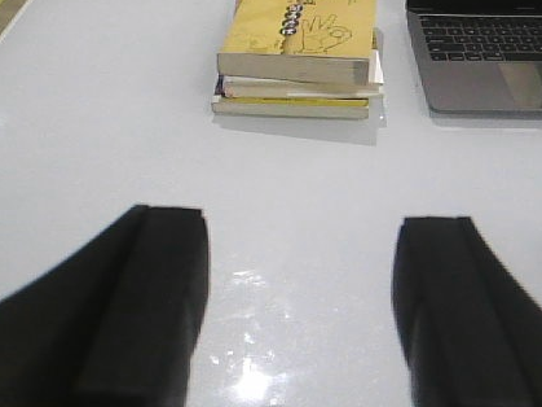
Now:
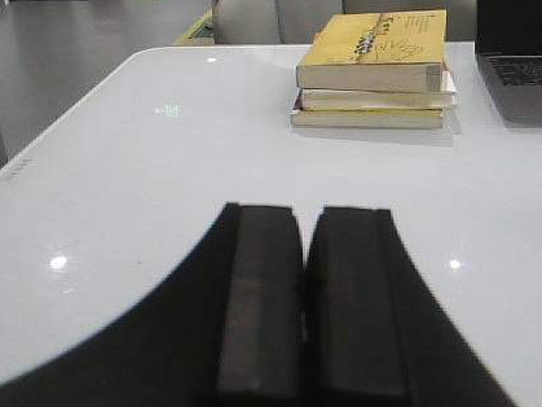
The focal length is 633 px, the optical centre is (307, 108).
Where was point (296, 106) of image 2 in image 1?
[218, 91]
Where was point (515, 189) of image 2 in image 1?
[433, 210]
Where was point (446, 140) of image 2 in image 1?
[371, 135]
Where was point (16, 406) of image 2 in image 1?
on the gripper
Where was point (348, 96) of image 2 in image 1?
[272, 85]
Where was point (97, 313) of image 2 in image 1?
hidden
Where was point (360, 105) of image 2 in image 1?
[284, 94]
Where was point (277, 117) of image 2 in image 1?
[197, 99]
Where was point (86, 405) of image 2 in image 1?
on the gripper
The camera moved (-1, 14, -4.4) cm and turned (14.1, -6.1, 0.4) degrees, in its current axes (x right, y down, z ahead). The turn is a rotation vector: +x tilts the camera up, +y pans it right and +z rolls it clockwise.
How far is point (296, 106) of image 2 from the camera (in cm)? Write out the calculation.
In image 1: (218, 91)
Lens distortion: small
With the camera's turn undone = (218, 91) rotated by (-14.1, 6.1, -0.4) degrees = (285, 249)
Disparity in y = 249 - 106 = 143 px
Pixels from centre = 249 - 108 = 141 px
Depth = (focal length · move down - pixels from centre · move ahead) / disparity = (633 · 14 - 141 · (-4.4)) / 143 = (8862 - (-620.4)) / 143 = 9482.4 / 143 = 66.3 cm
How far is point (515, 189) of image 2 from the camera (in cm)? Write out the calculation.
In image 1: (433, 210)
Lens distortion: small
With the camera's turn undone = (433, 210) rotated by (-14.1, 6.1, -0.4) degrees = (519, 385)
Disparity in y = 385 - 189 = 196 px
Pixels from centre = 385 - 108 = 277 px
Depth = (focal length · move down - pixels from centre · move ahead) / disparity = (633 · 14 - 277 · (-4.4)) / 196 = (8862 - (-1218.8)) / 196 = 10080.8 / 196 = 51.4 cm
